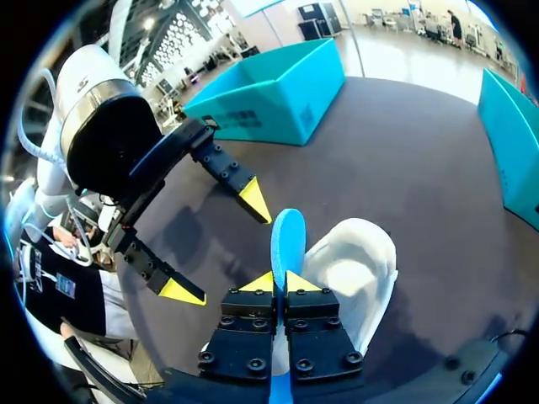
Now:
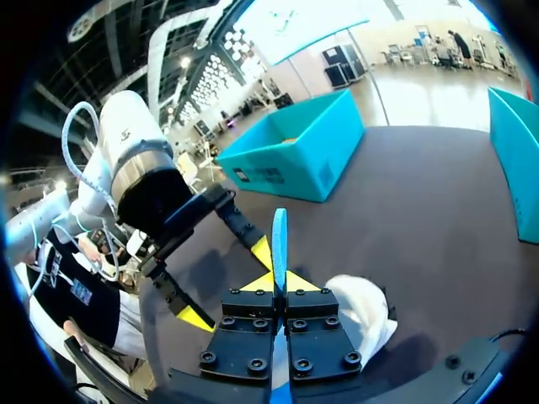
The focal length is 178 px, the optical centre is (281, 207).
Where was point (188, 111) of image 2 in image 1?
[150, 72]
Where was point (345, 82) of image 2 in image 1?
[319, 38]
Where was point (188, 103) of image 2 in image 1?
[150, 64]
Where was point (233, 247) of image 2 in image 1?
[208, 199]
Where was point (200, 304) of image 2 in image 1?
[180, 270]
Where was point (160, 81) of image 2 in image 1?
[121, 46]
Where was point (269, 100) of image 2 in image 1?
[236, 54]
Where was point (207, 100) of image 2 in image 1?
[170, 59]
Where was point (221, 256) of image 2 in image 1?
[195, 212]
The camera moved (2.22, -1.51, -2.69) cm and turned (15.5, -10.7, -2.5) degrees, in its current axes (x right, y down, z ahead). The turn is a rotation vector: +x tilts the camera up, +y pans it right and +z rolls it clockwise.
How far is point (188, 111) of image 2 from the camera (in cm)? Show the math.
In image 1: (150, 72)
Lens distortion: too large to triangulate
Depth by eye ≈ 552.4 cm
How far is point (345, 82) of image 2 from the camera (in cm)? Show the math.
In image 1: (319, 38)
Lens distortion: too large to triangulate
Depth by eye ≈ 393.9 cm
